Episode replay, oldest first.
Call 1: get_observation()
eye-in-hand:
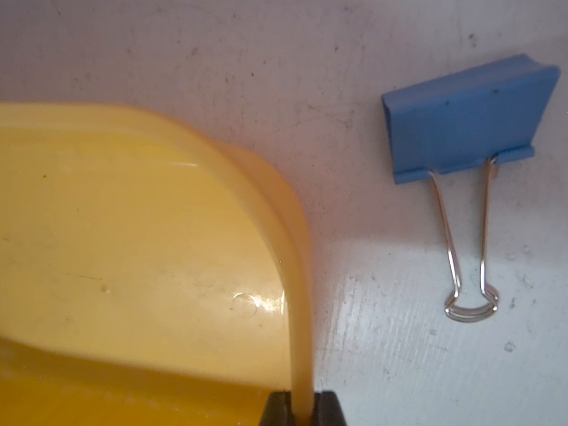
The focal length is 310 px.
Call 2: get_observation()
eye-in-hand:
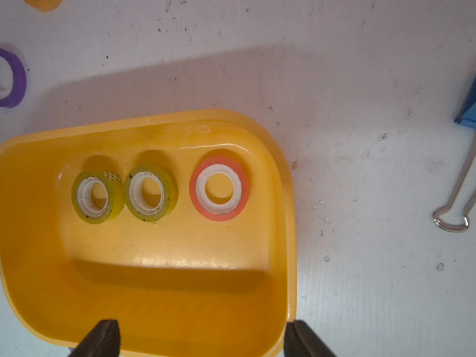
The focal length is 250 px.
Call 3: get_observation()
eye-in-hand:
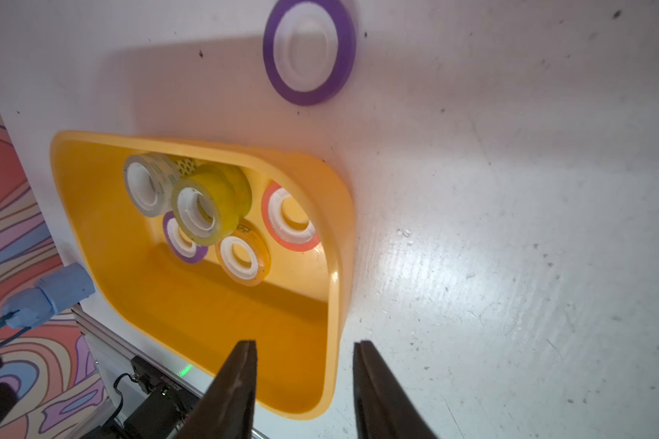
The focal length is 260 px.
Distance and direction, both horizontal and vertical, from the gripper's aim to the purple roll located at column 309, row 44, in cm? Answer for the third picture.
left: 0.3; up: 10.3
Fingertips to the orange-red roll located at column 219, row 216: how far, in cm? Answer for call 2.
12.6
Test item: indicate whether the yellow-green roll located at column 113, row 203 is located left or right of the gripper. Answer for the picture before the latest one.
left
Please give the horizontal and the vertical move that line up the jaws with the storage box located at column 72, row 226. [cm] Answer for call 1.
left: 12.2; up: 2.1
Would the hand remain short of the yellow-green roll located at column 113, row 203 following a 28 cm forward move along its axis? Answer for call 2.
no
